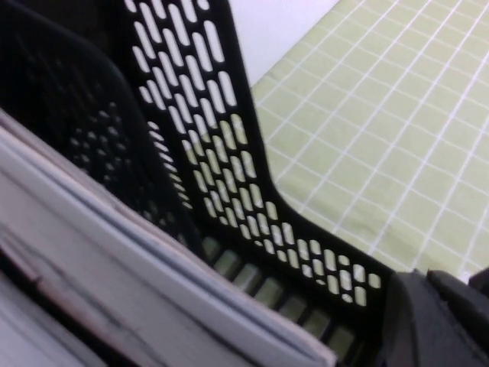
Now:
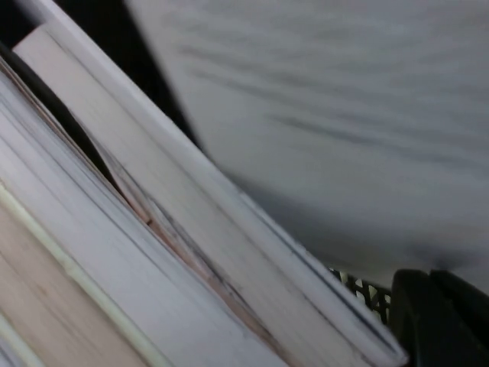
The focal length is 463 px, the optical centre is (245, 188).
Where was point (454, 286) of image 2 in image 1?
on the gripper
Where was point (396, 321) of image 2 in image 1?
on the gripper
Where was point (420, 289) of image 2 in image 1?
on the gripper
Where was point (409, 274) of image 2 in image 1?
on the gripper
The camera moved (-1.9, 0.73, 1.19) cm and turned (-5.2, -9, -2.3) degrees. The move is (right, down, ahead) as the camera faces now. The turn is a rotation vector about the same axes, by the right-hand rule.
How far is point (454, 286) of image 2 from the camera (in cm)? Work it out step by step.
In image 1: it moves with the camera, so can't triangulate
Depth ≈ 10.3 cm
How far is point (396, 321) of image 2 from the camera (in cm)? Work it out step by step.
In image 1: it moves with the camera, so can't triangulate
Depth ≈ 10.6 cm
